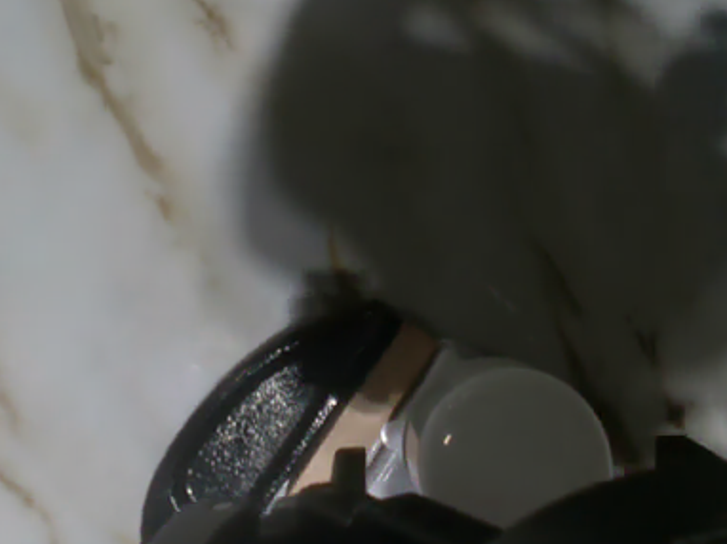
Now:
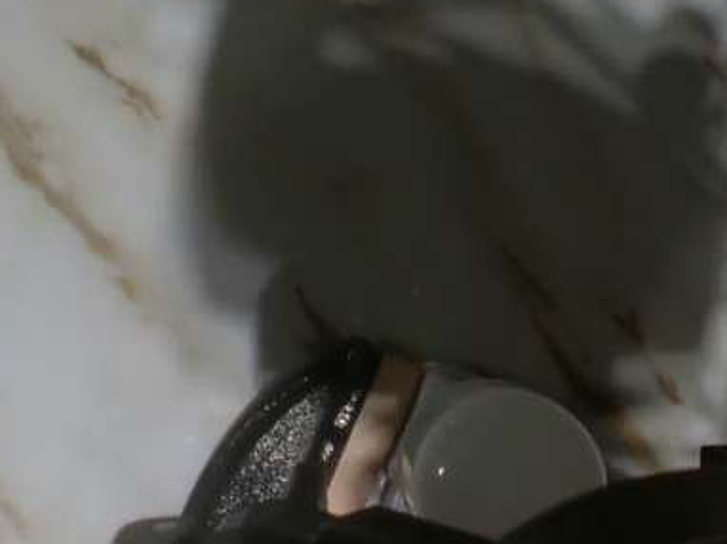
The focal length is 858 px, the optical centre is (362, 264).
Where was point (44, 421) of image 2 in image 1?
[58, 321]
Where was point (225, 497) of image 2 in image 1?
[220, 430]
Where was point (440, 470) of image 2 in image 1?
[446, 438]
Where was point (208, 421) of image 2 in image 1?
[218, 354]
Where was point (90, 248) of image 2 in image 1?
[136, 161]
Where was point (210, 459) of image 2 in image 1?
[213, 390]
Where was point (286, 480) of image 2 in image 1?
[283, 426]
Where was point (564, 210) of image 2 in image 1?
[608, 219]
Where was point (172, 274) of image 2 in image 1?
[211, 204]
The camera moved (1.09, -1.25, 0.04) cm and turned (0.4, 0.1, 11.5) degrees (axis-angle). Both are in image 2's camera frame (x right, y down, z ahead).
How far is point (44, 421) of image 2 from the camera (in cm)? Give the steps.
In image 1: (58, 321)
Lens distortion: small
Without the rotation = (58, 321) rotated by (-0.4, -0.1, -11.5) degrees = (74, 387)
Parallax in y = 387 - 421 = -34 px
Pixels from centre = 387 - 264 = 123 px
Depth = (focal length * move down - pixels from centre * move ahead) / parallax = (858 * (-1.25) - 123 * 0.04) / (-34) = (-1072.5 - 4.92) / (-34) = -1077.42 / (-34) = 31.7 cm
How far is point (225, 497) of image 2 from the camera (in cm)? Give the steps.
In image 1: (220, 430)
Lens distortion: small
Without the rotation = (220, 430) rotated by (-0.4, -0.1, -11.5) degrees = (255, 461)
Parallax in y = 461 - 497 = -36 px
Pixels from centre = 461 - 264 = 197 px
Depth = (focal length * move down - pixels from centre * move ahead) / parallax = (858 * (-1.25) - 197 * 0.04) / (-36) = (-1072.5 - 7.88) / (-36) = -1080.38 / (-36) = 30.0 cm
